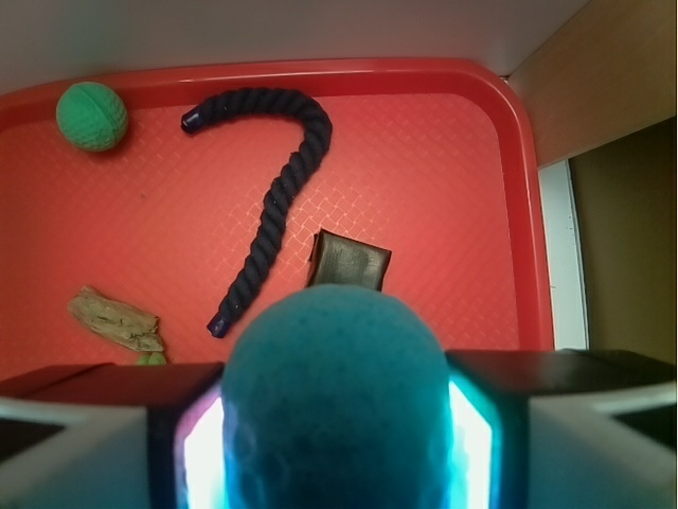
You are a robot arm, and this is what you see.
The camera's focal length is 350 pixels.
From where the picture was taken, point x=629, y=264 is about 8.5 inches away.
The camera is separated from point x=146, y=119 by 8.6 inches.
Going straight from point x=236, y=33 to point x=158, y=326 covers 7.0 inches.
